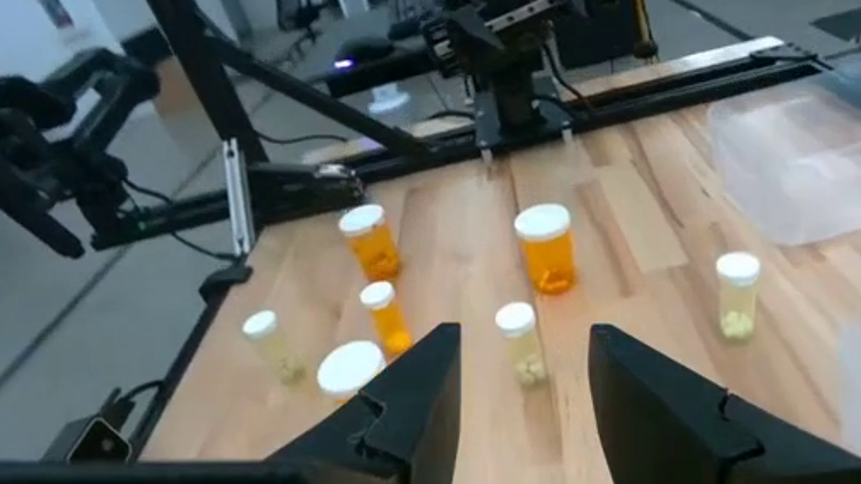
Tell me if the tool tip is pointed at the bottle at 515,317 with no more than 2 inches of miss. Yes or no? no
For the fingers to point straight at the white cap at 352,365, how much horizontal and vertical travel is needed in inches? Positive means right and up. (-3.7, -5.6)
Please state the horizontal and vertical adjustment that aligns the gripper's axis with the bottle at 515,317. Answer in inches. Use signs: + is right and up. (0.5, -4.6)
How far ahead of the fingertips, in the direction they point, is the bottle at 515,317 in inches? 9.4
